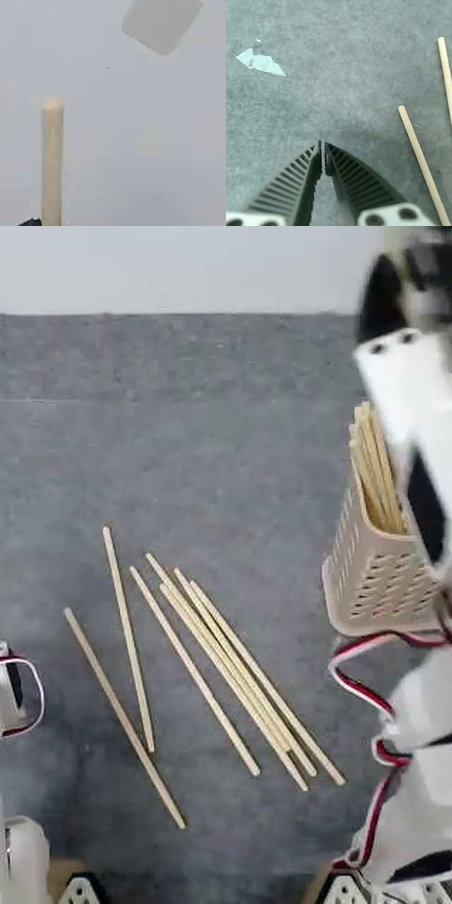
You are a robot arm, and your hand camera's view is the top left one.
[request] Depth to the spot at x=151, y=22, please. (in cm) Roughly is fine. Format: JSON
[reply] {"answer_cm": 42}
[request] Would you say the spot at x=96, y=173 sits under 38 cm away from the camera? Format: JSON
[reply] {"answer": false}
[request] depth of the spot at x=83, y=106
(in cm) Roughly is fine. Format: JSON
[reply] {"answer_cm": 46}
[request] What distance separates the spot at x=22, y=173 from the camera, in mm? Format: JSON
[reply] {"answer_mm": 503}
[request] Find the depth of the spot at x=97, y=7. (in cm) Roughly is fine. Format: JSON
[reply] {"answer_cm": 42}
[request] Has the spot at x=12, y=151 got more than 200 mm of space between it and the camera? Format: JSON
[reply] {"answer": true}
